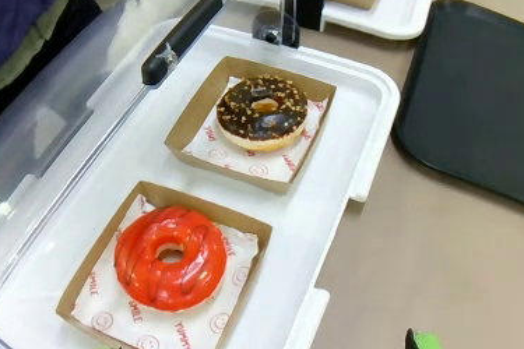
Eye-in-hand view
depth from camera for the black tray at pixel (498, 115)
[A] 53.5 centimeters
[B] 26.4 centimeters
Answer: [A] 53.5 centimeters
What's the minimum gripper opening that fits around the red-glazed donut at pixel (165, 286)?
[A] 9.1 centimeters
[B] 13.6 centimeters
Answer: [A] 9.1 centimeters
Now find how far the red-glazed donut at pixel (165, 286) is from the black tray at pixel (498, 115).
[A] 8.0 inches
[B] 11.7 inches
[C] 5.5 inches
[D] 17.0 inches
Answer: [D] 17.0 inches
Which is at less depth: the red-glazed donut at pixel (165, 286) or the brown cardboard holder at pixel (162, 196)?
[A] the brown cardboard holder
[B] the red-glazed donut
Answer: [B] the red-glazed donut
